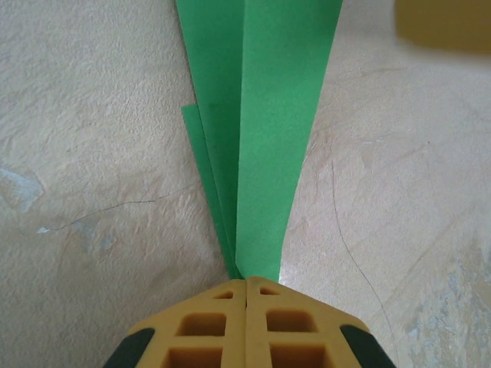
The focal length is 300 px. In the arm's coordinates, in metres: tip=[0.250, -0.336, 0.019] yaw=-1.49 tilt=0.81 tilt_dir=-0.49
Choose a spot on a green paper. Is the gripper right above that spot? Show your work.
Green paper: at (288, 34)
Where the gripper would land: (239, 289)
Offset right in the picture: about 0.001 m
Offset up in the picture: about 0.076 m
Picture right, in the arm's axes = (cos(yaw), sin(yaw)) = (cos(-1.49), sin(-1.49)) = (0.081, -0.997)
Picture up, in the arm's axes = (-sin(yaw), cos(yaw)) = (0.997, 0.081)
Move = offset right * picture right + offset up * picture up = 0.001 * (0.081, -0.997) + 0.076 * (0.997, 0.081) = (0.076, 0.005) m
New position = tip + move = (0.250, -0.336) + (0.076, 0.005) = (0.326, -0.331) m
Length of the move = sqrt(0.076^2 + 0.005^2) = 0.076 m
Lined up (within 0.02 m)? 0.076 >= 0.02, so no
